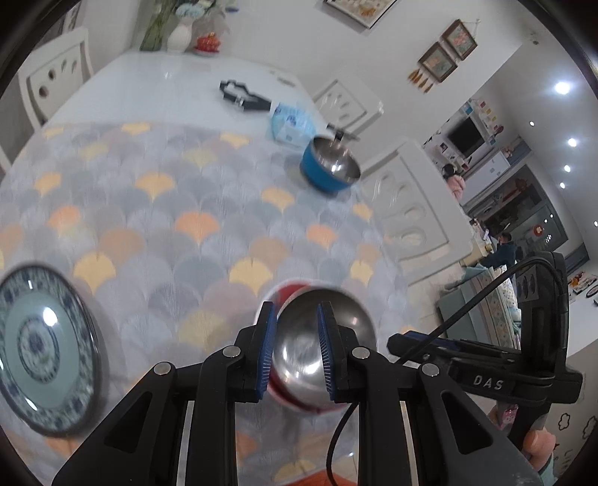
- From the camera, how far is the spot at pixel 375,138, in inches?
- 52.1 inches
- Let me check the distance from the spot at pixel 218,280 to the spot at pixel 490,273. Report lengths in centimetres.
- 198.0 centimetres
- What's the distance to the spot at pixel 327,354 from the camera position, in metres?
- 0.081 metres
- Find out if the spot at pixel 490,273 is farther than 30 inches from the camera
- yep
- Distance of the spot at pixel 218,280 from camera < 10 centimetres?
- nope
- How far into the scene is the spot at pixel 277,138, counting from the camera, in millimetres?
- 464 millimetres
